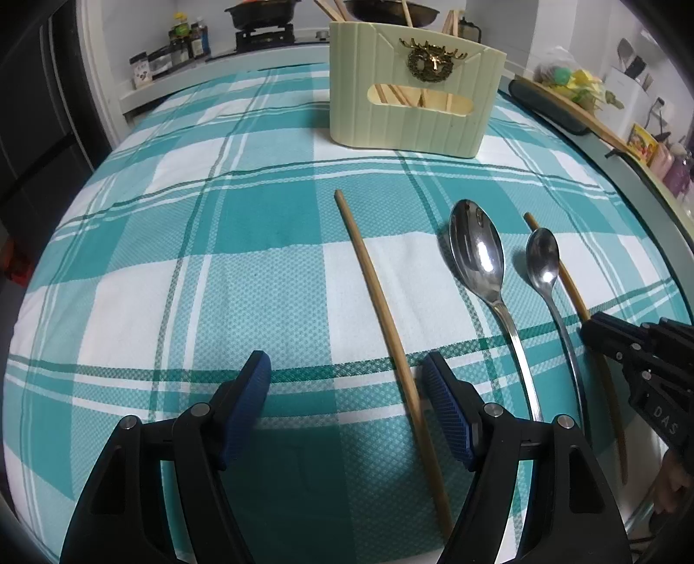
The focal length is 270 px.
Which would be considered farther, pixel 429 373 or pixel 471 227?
pixel 471 227

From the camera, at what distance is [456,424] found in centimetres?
7.5

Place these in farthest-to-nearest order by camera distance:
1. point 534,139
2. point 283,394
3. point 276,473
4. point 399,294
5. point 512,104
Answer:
point 512,104 > point 534,139 > point 399,294 > point 283,394 > point 276,473

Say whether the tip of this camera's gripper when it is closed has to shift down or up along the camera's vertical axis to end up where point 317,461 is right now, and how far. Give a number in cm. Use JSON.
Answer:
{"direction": "down", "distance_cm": 3.9}

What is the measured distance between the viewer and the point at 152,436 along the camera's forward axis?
0.198ft

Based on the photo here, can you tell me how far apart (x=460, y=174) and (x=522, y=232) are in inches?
3.10

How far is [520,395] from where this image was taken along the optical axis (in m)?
0.109

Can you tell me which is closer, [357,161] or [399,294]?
[399,294]

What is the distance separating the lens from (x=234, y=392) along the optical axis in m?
0.084

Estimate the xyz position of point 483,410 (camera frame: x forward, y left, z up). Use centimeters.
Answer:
(7.3, -4.6, -4.1)

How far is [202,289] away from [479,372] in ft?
0.518

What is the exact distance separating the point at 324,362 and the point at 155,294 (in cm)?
11.5

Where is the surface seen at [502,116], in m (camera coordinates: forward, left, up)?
(0.343, -0.281, 0.305)

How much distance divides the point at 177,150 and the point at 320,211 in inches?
8.84

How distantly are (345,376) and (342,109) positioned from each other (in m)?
0.215

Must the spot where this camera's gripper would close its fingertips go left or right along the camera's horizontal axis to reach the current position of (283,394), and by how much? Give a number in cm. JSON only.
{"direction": "left", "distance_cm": 2.7}

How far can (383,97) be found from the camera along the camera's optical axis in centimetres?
18.8

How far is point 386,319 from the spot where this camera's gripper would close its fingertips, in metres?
0.028

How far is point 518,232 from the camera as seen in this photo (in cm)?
17.6

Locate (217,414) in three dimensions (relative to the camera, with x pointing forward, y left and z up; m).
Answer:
(0.072, 0.041, -0.041)

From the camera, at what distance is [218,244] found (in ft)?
0.526

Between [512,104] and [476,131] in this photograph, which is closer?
[476,131]

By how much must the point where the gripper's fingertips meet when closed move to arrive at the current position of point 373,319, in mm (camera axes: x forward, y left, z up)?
(3, -15, 18)

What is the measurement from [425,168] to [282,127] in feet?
0.545

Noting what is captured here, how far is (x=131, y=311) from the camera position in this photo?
0.430ft

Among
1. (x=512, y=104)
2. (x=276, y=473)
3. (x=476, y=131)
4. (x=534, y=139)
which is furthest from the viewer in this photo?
(x=512, y=104)

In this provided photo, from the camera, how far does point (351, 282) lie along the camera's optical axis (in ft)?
0.477
